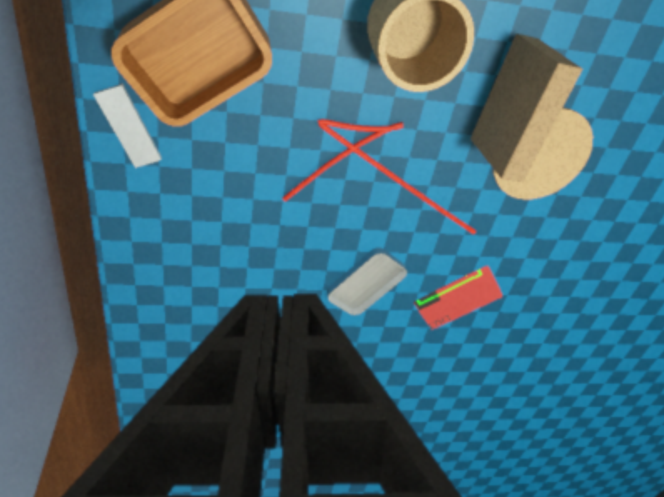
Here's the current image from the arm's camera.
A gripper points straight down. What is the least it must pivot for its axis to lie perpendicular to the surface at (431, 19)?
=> roughly 2 degrees
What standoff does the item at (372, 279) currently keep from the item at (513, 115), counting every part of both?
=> roughly 13 centimetres
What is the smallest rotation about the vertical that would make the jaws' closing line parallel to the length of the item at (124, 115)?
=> roughly 76 degrees
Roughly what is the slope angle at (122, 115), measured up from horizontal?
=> roughly 0 degrees
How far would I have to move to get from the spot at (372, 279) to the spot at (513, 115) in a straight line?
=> roughly 21 centimetres
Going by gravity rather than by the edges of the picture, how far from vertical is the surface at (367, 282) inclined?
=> roughly 90 degrees
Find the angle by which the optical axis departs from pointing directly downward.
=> roughly 39 degrees
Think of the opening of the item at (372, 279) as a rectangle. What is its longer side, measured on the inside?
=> roughly 7 centimetres
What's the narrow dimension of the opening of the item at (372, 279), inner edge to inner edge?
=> roughly 4 centimetres
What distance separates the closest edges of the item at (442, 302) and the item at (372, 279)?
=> roughly 4 centimetres
